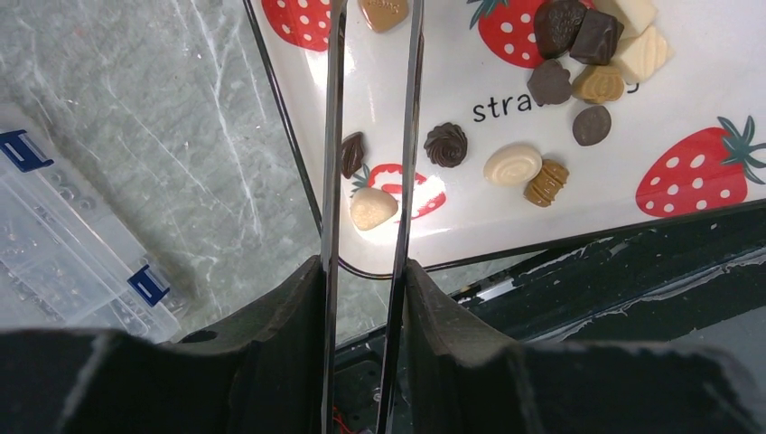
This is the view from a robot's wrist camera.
Compared with the jaws, is the strawberry-print tray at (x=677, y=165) on the left or the right?
Right.
Check whether the chocolate at (x=445, y=140) sits less than 6 centimetres away from the jaw tips.
No.
How far does the arm still need to advance before the fingertips are even with the strawberry-print tray? I need it in cm.
~12.0 centimetres.
